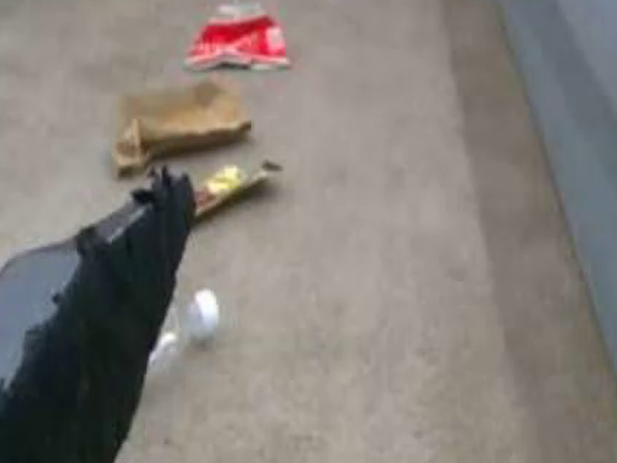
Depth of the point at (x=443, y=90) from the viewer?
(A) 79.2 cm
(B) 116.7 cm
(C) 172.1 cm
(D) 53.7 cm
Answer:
B
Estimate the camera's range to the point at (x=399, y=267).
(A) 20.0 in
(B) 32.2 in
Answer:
B
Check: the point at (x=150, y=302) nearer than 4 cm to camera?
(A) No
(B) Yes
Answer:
A
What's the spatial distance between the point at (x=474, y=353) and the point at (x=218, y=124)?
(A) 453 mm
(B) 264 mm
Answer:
A
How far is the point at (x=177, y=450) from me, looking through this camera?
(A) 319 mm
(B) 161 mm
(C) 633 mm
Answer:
C
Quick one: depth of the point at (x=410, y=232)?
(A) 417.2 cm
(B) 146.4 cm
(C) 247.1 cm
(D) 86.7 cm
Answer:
D
